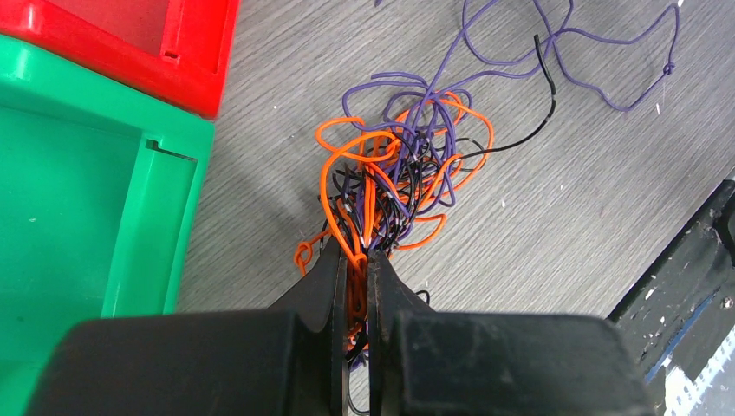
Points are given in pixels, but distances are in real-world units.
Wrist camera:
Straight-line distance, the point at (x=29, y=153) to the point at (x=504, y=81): 9.4 in.
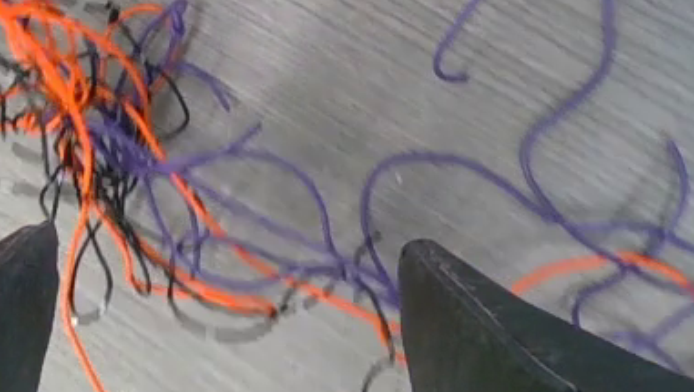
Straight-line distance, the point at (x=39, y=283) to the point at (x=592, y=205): 6.7 in.
